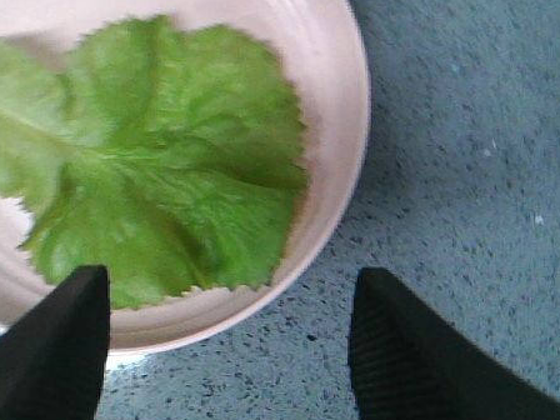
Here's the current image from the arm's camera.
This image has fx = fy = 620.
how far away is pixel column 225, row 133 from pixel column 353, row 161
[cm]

5.2 centimeters.

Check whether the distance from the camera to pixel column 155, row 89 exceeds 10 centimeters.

Yes.

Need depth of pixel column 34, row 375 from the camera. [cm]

7.8 centimeters.

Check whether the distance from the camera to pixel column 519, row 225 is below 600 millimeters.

Yes.

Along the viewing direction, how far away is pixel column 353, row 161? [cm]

24.6 centimeters.

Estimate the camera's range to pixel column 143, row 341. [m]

0.239 meters.

